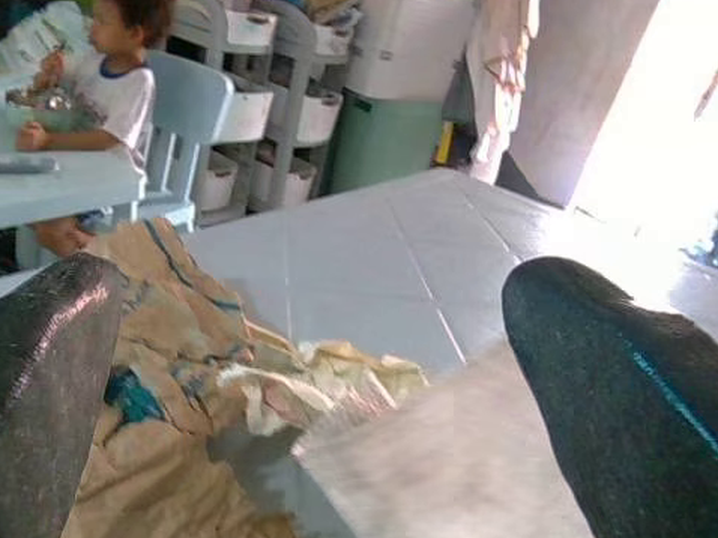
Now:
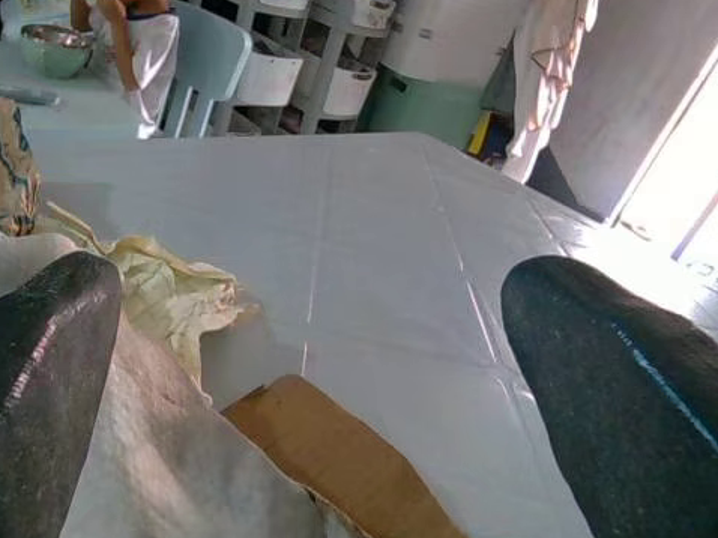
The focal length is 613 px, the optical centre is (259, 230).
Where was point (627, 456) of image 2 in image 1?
on the gripper
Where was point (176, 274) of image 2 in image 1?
[375, 374]
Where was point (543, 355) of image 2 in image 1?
on the gripper
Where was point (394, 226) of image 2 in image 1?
[478, 273]
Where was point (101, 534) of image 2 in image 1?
out of view
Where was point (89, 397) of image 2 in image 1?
on the gripper
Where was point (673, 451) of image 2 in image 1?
on the gripper
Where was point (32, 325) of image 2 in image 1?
on the gripper
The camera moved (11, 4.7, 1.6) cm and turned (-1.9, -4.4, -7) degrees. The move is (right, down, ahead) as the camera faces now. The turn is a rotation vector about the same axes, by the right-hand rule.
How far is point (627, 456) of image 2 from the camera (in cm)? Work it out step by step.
Same point in image 1: it moves with the camera, so can't triangulate
Estimated depth ≈ 7.2 cm
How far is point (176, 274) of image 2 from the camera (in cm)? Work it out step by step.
Same point in image 1: (375, 374)
Lens distortion: small
With the camera's turn undone = (375, 374) rotated by (1.9, 4.4, 7) degrees = (406, 371)
Shift in x = 406 - 176 = 230 px
Pixels from centre = 406 - 259 = 147 px
Depth = (focal length × move right - pixels from centre × move ahead) / shift = (613 × 11 - 147 × 1.6) / 230 = (6743 - 235.2) / 230 = 6507.8 / 230 = 28.3 cm
